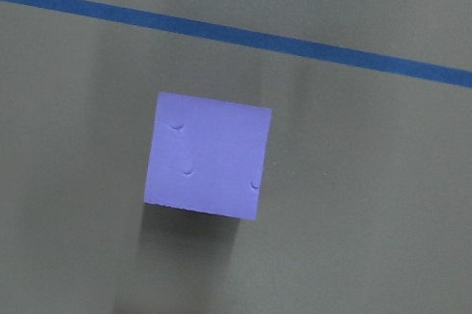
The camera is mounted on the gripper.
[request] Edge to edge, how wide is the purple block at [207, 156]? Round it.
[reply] 6 cm
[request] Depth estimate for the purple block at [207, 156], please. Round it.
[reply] 24 cm
